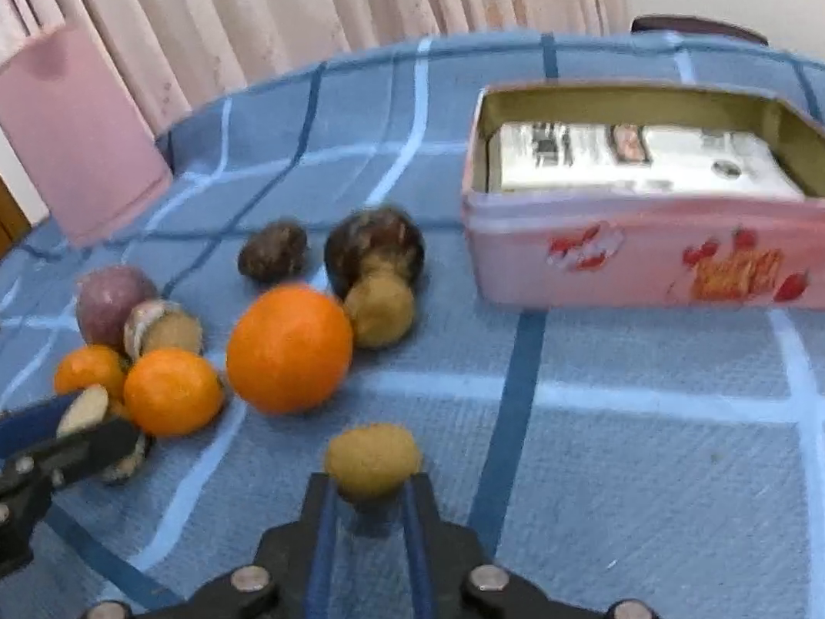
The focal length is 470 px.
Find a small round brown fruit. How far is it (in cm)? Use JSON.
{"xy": [273, 255], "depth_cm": 22.3}
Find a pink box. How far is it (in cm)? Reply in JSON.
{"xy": [564, 245], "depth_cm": 14.9}
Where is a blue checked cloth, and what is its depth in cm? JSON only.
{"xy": [748, 419], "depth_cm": 11.2}
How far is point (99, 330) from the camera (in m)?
0.207
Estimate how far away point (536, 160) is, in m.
0.242
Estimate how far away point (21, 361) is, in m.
0.288
